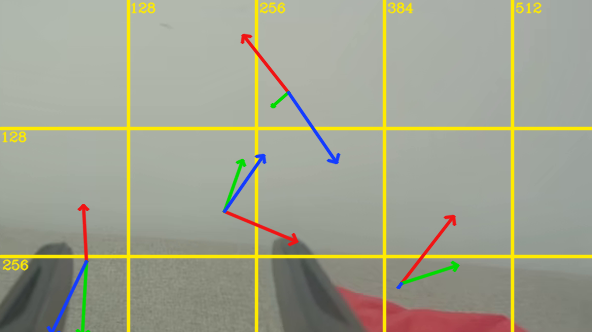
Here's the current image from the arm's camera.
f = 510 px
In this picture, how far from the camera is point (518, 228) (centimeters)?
70.2 centimeters
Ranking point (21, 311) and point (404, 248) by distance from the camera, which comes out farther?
Point (404, 248)
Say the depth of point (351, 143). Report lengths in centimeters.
60.2 centimeters
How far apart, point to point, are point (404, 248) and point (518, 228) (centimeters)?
14.8 centimeters
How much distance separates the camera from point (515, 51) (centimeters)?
60.7 centimeters
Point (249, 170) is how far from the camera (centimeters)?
58.6 centimeters
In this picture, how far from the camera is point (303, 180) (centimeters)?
60.6 centimeters
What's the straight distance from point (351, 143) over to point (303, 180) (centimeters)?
6.8 centimeters
